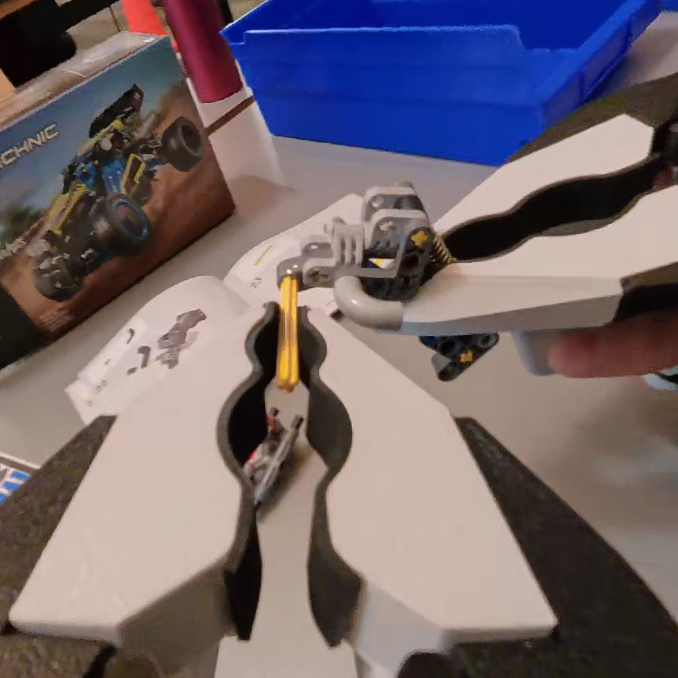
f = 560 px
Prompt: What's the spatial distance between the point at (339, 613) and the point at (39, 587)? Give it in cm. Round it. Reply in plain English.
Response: Straight line: 4 centimetres.

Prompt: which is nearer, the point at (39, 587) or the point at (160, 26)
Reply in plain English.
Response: That would be the point at (39, 587).

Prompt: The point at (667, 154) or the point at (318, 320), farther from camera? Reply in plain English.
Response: The point at (667, 154) is further.

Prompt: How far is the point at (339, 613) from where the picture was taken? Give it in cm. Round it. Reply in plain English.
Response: Roughly 7 centimetres.

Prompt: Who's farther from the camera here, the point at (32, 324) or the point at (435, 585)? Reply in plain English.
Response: That would be the point at (32, 324).

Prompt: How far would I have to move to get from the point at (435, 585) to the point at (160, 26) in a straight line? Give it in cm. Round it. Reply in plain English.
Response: 357 centimetres

